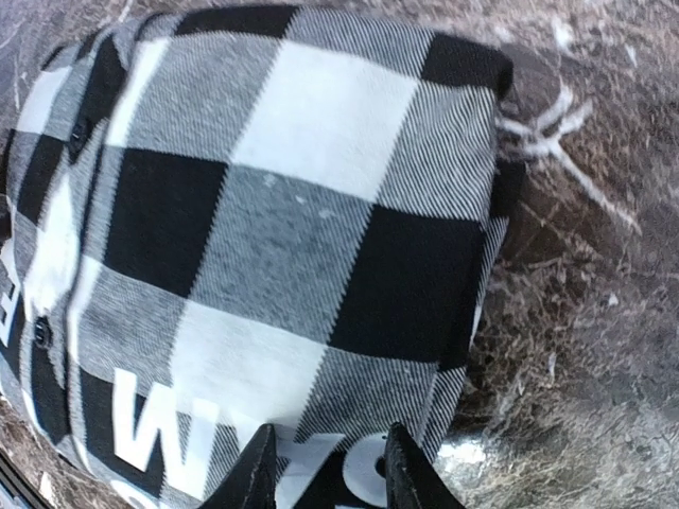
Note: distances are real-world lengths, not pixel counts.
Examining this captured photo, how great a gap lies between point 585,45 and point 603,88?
0.019m

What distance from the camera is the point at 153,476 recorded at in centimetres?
9.3

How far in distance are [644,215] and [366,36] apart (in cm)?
11.2

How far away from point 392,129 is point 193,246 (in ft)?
0.194

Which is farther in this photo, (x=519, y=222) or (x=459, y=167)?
(x=519, y=222)

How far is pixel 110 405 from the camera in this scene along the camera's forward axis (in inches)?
3.77

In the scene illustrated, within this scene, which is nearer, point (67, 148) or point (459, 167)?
point (459, 167)

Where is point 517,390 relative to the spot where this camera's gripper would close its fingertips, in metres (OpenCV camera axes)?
(0.065, -0.005, 0.015)

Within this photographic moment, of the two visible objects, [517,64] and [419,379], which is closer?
[419,379]

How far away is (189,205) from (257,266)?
0.026m

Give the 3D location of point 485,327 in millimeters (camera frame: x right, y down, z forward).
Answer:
(52, 24, 112)

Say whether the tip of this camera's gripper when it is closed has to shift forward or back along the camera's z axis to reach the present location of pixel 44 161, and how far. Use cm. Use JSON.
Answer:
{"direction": "forward", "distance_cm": 2.3}

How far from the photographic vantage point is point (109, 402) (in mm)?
96

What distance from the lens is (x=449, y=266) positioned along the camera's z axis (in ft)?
0.275

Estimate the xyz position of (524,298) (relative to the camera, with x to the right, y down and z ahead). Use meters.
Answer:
(0.065, 0.014, 0.109)

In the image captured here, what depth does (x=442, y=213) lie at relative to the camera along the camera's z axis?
84mm

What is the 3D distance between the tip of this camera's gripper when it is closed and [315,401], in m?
0.017

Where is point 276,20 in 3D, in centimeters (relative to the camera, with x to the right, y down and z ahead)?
(-1.6, -6.9, 9.1)

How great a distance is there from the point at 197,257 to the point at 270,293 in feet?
0.073

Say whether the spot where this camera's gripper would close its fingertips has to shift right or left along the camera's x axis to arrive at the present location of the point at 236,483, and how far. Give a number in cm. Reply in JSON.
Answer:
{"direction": "left", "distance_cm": 2.0}

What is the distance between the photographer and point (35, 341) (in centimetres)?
10.5

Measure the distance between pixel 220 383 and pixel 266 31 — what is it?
99mm

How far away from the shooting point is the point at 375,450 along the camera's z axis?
0.287 ft

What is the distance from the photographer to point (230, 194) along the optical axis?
0.297 ft

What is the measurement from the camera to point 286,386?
8.7 centimetres
